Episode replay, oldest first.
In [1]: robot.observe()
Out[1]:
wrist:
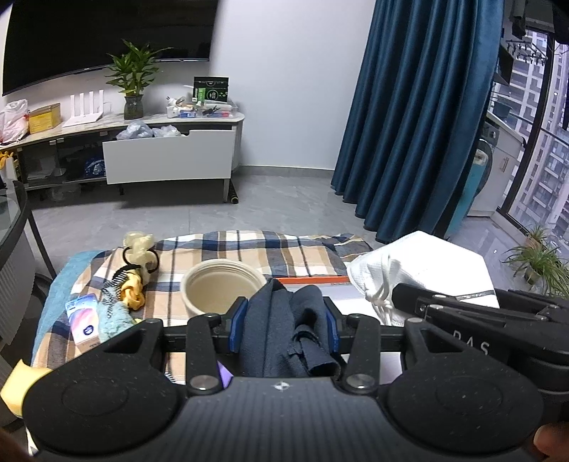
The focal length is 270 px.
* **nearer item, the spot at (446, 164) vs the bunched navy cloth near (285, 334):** bunched navy cloth near (285, 334)
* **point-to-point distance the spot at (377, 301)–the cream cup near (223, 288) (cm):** 17.6
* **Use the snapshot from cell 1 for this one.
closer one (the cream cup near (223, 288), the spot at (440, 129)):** cream cup near (223, 288)
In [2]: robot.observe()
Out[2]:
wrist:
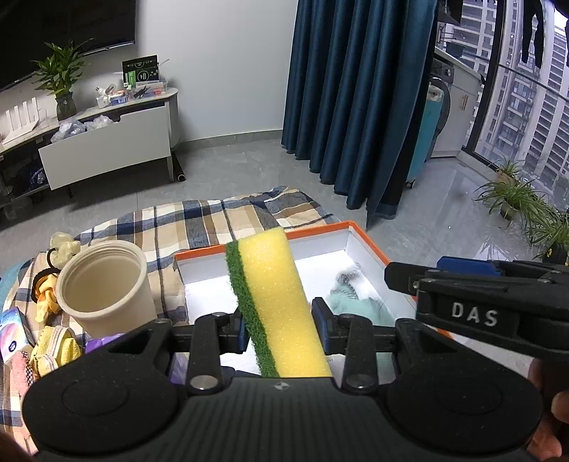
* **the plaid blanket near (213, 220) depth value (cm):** 39.7
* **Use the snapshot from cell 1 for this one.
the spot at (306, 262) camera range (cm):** 46.2
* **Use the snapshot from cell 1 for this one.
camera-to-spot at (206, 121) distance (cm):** 106.4
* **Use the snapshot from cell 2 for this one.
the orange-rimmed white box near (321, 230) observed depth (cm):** 33.1
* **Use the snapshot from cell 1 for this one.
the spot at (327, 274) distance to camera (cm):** 44.7
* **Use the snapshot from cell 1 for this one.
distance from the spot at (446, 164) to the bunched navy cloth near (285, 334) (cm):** 103.3
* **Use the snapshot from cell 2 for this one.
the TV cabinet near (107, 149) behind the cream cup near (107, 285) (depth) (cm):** 64.8
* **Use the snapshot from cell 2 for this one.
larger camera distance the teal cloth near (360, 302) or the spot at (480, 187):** spot at (480, 187)
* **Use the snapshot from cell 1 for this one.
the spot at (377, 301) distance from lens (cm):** 18.1
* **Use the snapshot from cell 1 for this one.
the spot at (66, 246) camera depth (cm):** 89.6
